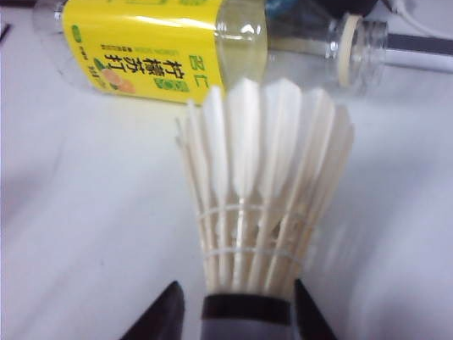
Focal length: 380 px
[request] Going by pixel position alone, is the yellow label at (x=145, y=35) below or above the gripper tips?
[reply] above
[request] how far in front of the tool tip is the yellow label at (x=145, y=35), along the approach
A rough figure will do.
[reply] ~0.11 m
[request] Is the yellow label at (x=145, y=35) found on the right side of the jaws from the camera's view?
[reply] no
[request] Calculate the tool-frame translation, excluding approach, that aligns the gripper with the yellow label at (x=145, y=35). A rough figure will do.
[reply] left: 0.05 m, up: 0.03 m
